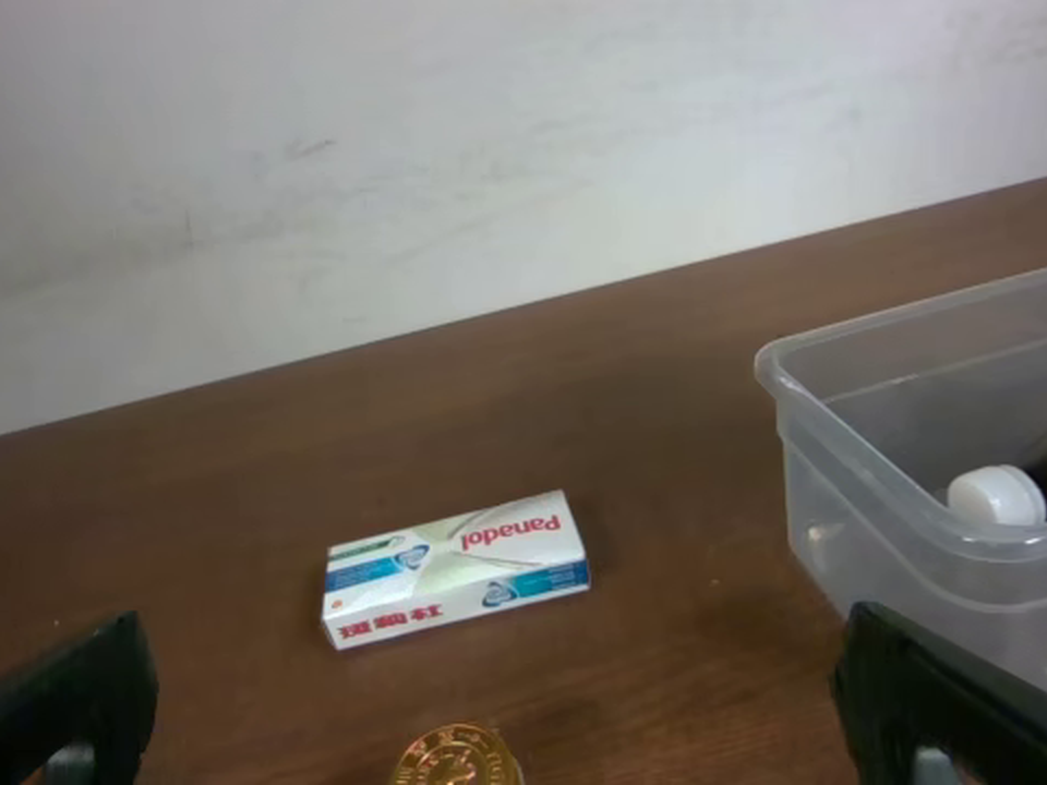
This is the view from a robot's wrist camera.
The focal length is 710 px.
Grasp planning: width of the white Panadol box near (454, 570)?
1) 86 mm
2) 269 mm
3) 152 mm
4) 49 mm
4
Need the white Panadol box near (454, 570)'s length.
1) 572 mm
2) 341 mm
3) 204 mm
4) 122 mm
4
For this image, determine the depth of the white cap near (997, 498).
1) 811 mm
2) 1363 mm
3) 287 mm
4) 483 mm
3
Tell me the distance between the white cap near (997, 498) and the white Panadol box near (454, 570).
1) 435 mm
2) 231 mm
2
